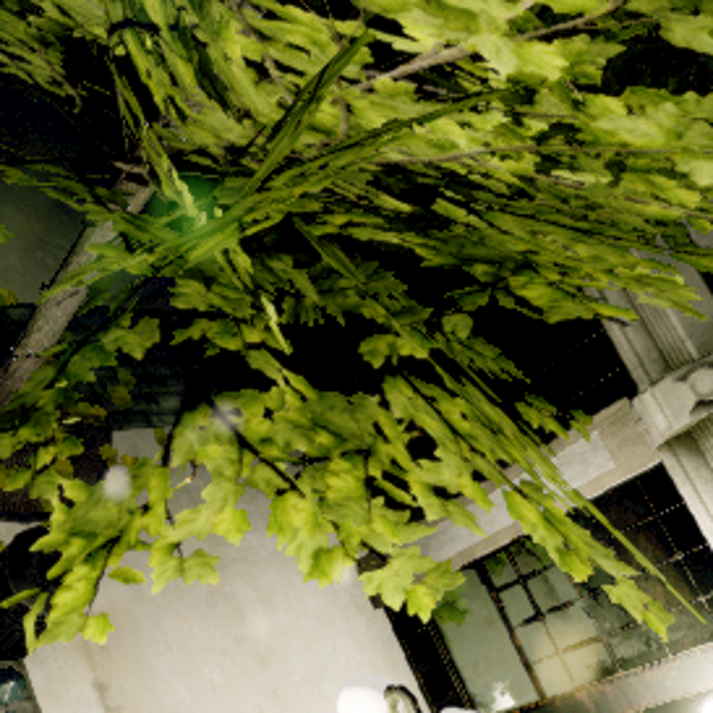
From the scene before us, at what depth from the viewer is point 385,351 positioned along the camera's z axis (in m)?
2.83

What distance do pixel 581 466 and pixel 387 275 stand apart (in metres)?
4.00

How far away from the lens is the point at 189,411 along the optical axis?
110 inches

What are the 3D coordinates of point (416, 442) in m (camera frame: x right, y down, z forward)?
(0.54, 0.87, 8.13)

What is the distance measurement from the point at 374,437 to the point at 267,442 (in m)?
0.35

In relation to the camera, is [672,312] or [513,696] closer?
[672,312]

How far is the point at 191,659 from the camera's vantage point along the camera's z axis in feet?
19.9

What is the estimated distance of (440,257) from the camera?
2196 millimetres

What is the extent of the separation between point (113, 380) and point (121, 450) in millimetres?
723

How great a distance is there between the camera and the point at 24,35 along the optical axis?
2.89 metres

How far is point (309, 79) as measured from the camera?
7.94 feet

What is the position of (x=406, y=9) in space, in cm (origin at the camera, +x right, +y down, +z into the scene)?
(8, -66, 187)

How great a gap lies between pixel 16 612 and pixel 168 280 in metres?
4.46

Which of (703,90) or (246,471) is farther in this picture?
(703,90)

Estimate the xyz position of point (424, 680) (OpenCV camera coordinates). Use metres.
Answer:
(0.64, 3.06, 7.58)

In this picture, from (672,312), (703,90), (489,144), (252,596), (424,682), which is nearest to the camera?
(489,144)

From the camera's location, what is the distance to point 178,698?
5787 mm

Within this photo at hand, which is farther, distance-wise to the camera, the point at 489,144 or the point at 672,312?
the point at 672,312

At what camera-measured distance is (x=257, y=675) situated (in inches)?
252

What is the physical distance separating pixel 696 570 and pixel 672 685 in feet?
2.88

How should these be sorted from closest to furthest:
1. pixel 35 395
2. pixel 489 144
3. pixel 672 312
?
pixel 489 144, pixel 35 395, pixel 672 312

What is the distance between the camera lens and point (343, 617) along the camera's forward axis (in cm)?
743

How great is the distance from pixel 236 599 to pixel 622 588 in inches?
188
